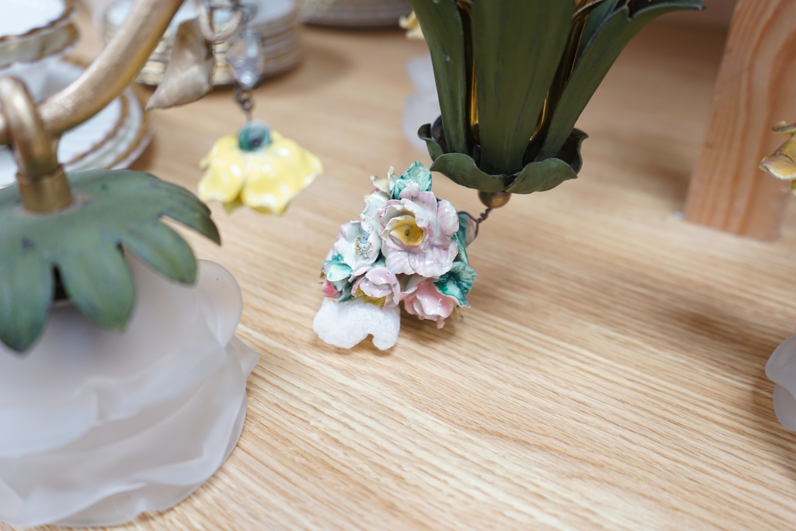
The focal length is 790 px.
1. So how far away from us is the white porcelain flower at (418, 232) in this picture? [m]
0.306
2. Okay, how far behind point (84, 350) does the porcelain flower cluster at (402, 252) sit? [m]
0.056
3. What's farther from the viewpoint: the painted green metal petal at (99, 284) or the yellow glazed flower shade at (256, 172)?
yellow glazed flower shade
